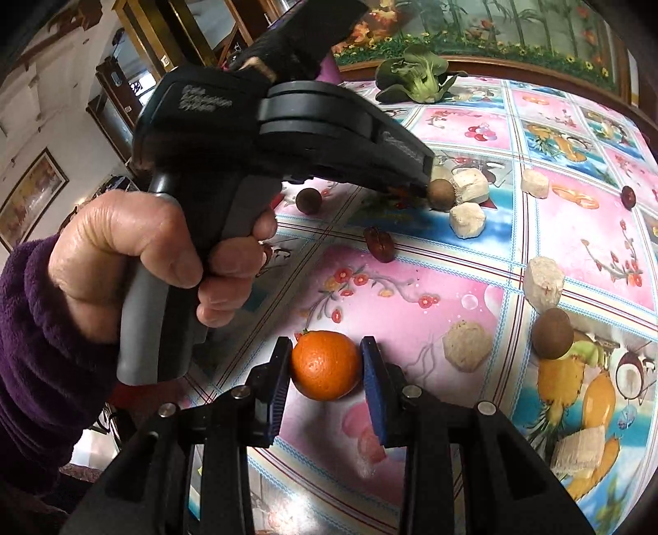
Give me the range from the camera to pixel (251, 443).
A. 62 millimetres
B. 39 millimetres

A

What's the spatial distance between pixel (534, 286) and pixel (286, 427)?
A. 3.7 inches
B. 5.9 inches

B

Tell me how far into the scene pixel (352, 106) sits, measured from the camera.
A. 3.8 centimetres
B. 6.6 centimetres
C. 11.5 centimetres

B

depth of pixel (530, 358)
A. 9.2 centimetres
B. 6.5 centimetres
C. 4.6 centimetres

A

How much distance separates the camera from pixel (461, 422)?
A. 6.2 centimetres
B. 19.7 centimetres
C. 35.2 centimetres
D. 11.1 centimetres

A

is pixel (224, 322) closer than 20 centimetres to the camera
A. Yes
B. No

A

